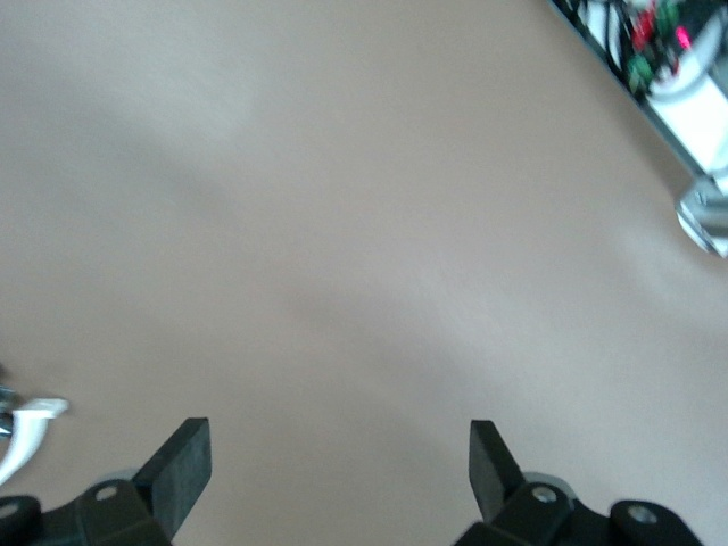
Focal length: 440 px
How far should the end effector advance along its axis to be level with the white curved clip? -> 212 millimeters from the fingertips.
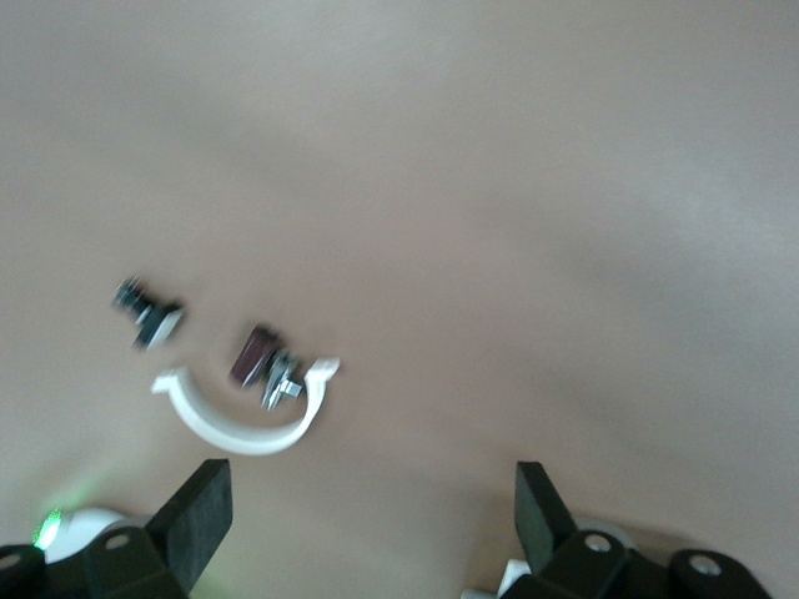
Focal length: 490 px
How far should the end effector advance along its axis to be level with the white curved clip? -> 349 millimeters from the fingertips.
